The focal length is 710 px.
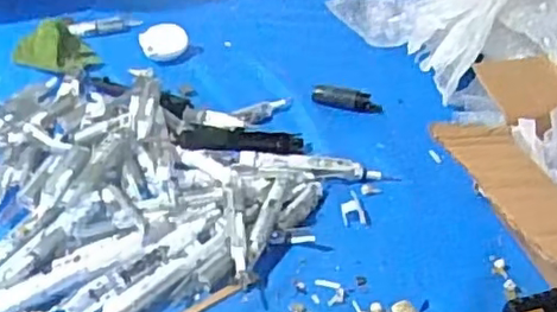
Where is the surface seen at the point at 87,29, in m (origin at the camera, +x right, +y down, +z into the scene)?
(-0.257, -0.171, 0.982)

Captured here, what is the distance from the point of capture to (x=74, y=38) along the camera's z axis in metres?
0.95

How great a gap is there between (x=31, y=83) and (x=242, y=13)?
300 millimetres

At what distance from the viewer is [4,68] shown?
0.92 meters

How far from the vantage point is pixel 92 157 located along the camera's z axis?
71.2cm

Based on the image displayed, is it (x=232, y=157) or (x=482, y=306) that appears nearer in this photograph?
(x=482, y=306)

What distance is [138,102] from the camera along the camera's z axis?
0.78 metres

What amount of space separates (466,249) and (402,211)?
7.6cm

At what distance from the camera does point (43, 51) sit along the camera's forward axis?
92.1cm

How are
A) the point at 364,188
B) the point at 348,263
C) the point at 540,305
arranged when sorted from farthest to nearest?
the point at 364,188, the point at 348,263, the point at 540,305

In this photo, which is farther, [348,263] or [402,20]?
[402,20]

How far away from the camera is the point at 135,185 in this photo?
0.71 metres

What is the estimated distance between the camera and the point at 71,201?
0.67 meters

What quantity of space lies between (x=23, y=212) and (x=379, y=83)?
1.463ft

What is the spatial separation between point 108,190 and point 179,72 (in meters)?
0.27

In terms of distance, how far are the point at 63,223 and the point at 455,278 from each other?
0.36 meters

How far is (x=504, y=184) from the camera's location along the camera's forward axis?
0.55 meters

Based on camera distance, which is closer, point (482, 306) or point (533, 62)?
point (482, 306)

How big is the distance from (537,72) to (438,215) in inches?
7.78

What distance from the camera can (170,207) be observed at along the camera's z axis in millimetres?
671

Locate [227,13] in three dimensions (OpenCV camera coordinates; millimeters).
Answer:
(-72, -201, 1018)

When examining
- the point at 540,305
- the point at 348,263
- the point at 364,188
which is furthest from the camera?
the point at 364,188

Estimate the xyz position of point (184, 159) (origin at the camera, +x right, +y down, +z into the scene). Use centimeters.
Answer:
(-9.4, 0.4, 72.3)
